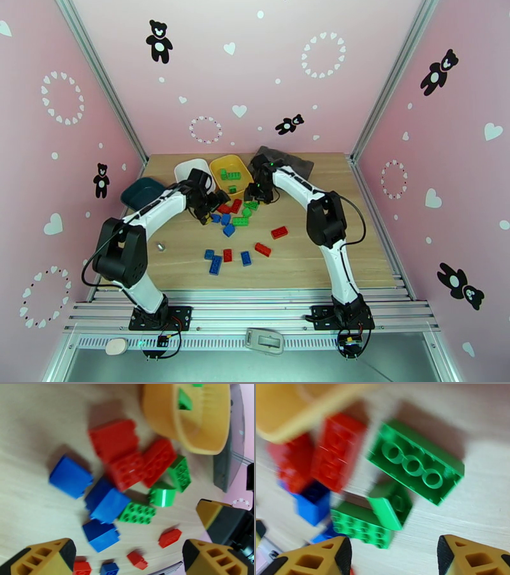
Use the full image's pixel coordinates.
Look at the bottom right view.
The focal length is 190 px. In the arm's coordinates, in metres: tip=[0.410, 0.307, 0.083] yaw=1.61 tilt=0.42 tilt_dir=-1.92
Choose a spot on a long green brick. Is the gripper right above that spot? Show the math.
Long green brick: at (414, 461)
Spot straight below the gripper: (427, 486)
Gap right in the picture ≈ -0.007 m
Gap up in the picture ≈ 0.027 m
Picture right, in the arm's axes = (cos(yaw), sin(yaw)) = (cos(1.61), sin(1.61)) = (-0.039, 0.999)
Picture up, in the arm's axes = (-sin(yaw), cos(yaw)) = (-0.999, -0.039)
Move = gap right * picture right + gap up * picture up = -0.007 * (-0.039, 0.999) + 0.027 * (-0.999, -0.039) = (-0.027, -0.008) m
Target = tip + move = (0.410, 0.307) + (-0.027, -0.008) = (0.383, 0.299) m
Length of the move = sqrt((-0.027)^2 + (-0.008)^2) = 0.028 m
Lined up (within 0.02 m)? 0.028 >= 0.02, so no
